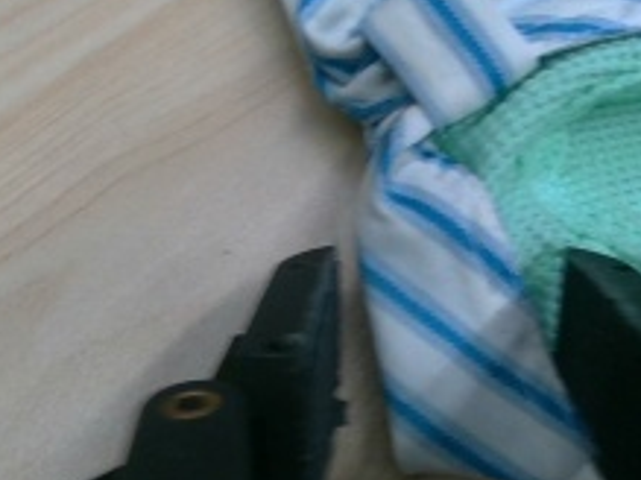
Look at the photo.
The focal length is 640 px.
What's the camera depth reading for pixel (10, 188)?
~123 millimeters

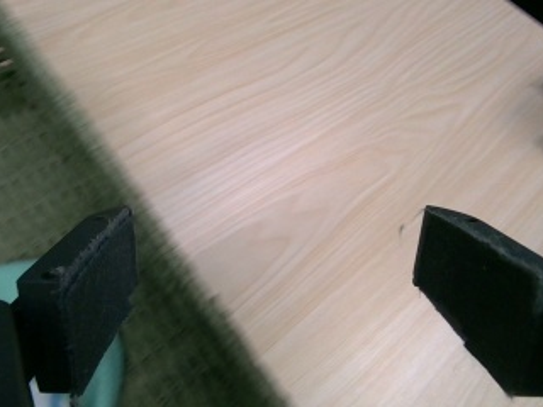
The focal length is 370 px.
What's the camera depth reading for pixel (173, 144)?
~281 millimeters

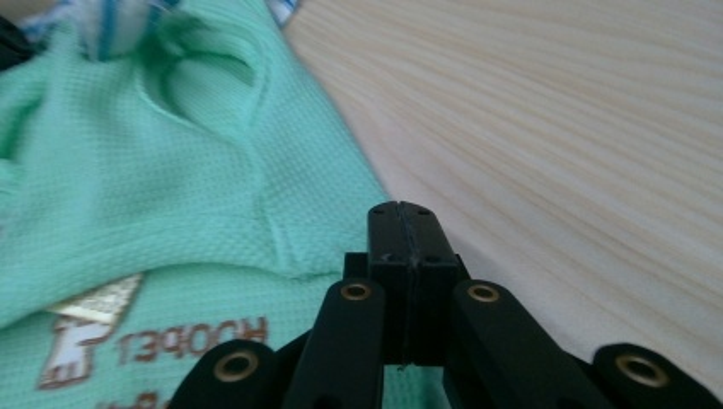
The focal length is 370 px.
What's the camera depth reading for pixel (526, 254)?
~120 millimeters

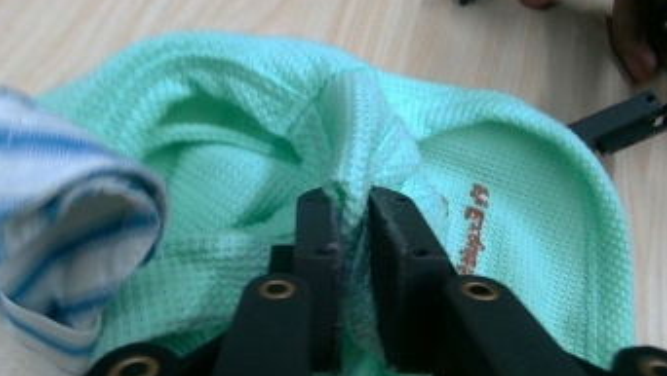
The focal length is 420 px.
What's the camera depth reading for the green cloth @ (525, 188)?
~168 millimeters

